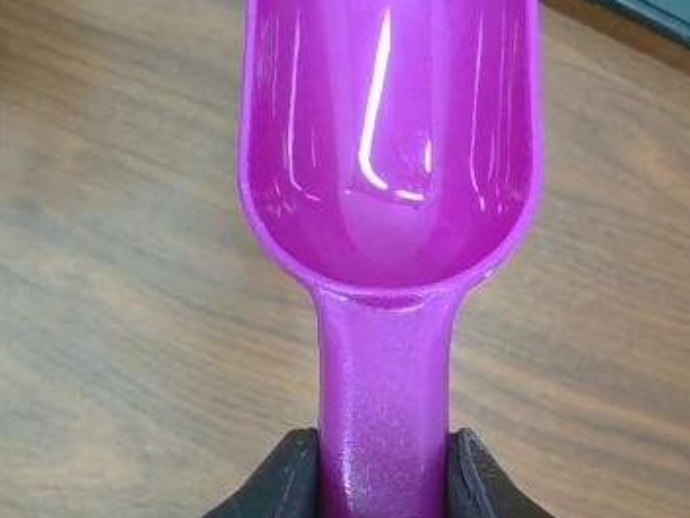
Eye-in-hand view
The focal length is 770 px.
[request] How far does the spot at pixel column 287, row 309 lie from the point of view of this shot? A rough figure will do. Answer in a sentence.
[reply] I'd estimate 314 millimeters.
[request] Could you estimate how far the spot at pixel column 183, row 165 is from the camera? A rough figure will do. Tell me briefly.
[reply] About 310 millimeters from the camera.
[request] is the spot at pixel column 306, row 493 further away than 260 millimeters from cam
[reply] no
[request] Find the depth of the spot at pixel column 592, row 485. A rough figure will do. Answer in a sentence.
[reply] Its depth is about 328 millimeters.
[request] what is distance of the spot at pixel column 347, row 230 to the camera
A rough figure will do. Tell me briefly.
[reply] 135 millimeters.
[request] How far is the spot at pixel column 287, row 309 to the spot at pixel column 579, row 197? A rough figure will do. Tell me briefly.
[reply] Somewhere around 132 millimeters.
